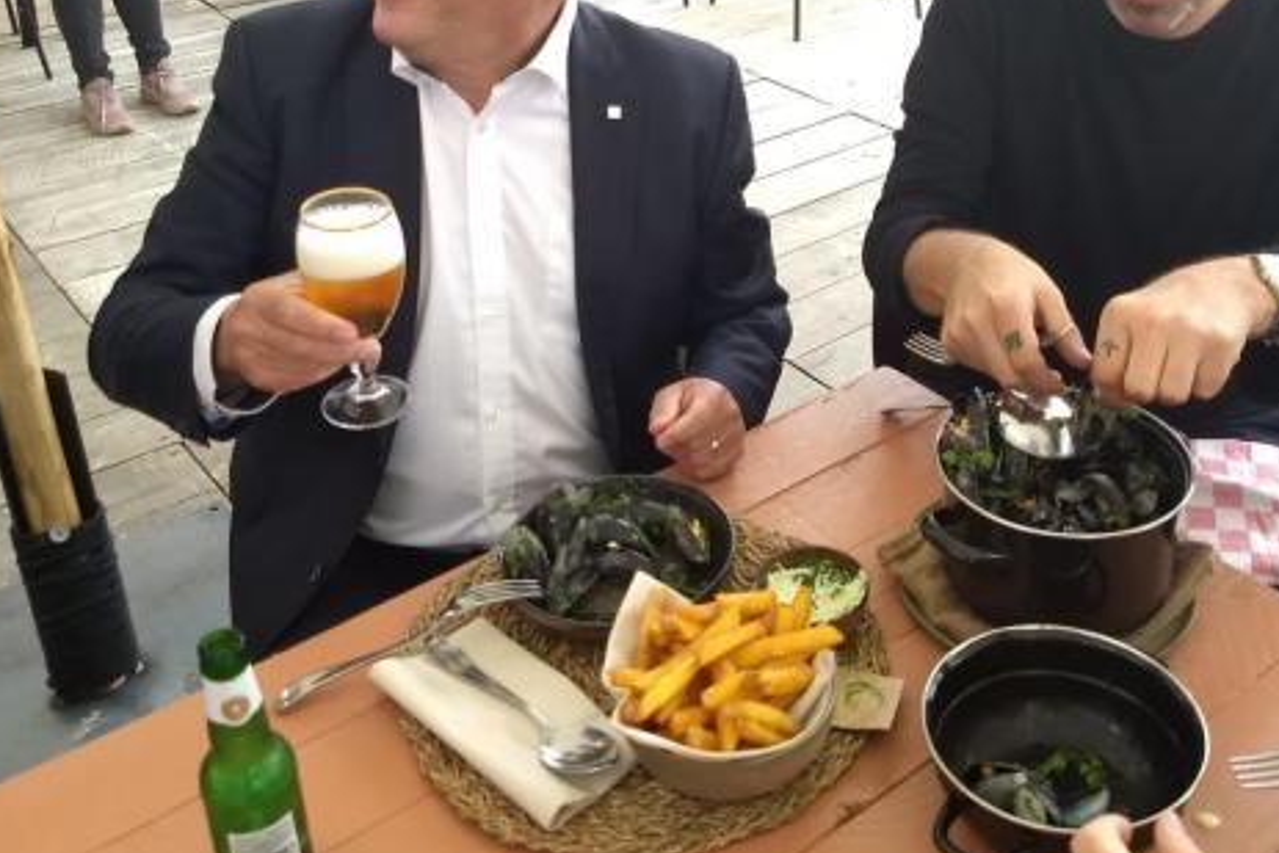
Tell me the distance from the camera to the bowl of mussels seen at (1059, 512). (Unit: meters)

roughly 1.40 m

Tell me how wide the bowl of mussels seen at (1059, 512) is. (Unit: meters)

roughly 0.18 m

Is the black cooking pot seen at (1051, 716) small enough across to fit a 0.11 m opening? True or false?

false

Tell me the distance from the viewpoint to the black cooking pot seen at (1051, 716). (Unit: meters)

roughly 1.31 m

